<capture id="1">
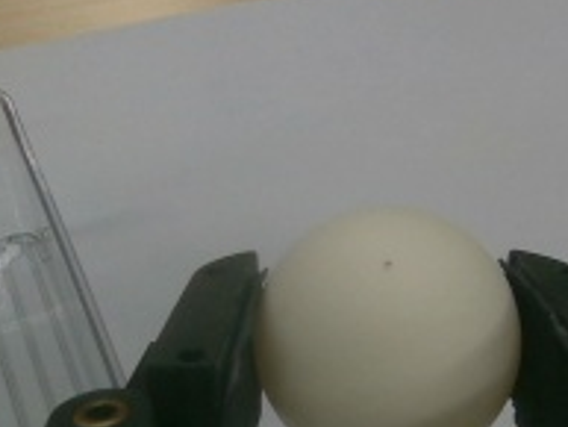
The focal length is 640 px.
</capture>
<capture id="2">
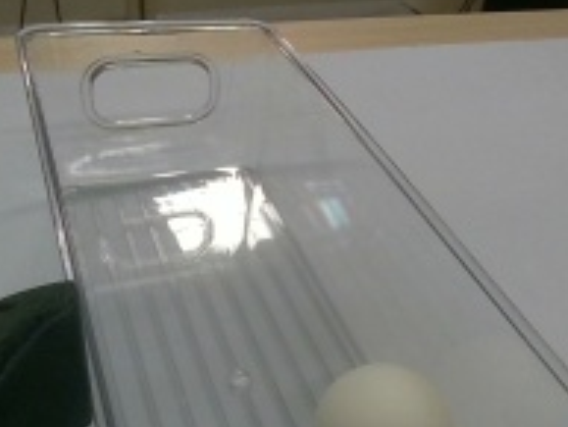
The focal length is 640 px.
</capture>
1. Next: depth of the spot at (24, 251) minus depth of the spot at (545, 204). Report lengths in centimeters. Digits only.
-6.5
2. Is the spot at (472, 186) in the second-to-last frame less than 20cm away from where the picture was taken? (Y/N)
N
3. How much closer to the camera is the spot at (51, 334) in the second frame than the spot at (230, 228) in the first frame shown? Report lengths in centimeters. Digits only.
19.6
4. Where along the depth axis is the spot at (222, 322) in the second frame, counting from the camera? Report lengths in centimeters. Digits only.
23.4
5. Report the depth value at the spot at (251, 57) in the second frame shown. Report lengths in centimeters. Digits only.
27.9
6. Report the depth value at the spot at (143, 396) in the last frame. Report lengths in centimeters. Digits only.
20.6
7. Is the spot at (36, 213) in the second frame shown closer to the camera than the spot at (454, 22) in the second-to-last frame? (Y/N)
Y
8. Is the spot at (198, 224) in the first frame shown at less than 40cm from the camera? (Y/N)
Y
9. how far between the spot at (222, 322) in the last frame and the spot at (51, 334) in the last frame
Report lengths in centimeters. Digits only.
16.0
